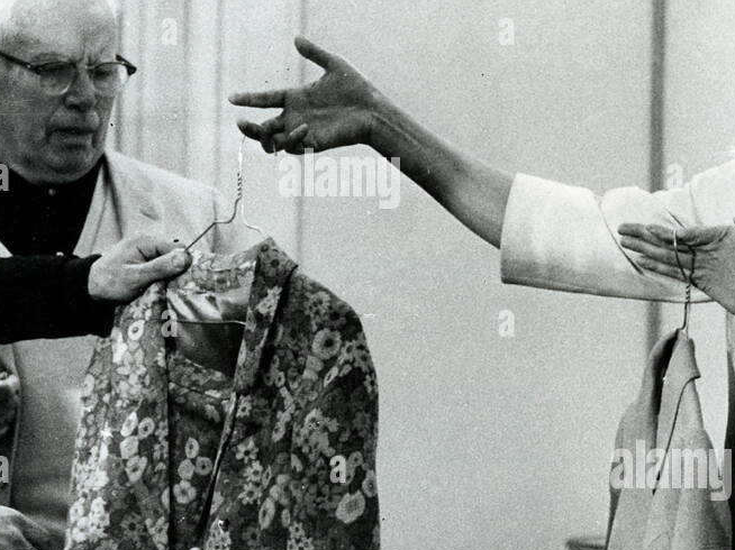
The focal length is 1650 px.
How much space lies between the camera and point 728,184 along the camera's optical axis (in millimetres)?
2611

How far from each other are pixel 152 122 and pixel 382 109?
368mm

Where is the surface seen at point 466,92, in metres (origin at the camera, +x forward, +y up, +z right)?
(2.71, 0.30, 0.16)

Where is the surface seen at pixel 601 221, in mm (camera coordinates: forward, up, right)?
(2636, 85, 374)

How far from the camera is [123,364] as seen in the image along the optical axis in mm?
2342

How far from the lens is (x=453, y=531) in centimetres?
272

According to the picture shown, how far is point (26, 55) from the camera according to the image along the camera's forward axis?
2551mm

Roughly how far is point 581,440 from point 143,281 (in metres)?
0.80

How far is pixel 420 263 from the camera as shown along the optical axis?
2.70m

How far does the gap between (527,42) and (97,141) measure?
0.73 m

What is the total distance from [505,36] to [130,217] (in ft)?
2.25

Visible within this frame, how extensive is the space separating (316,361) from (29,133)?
0.60m

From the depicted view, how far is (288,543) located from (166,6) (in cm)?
89

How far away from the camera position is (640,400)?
2513 mm

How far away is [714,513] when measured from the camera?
94.3 inches

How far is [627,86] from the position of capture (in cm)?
274

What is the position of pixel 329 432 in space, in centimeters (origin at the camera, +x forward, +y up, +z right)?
(232, -22, -5)

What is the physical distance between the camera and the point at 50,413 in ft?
8.29
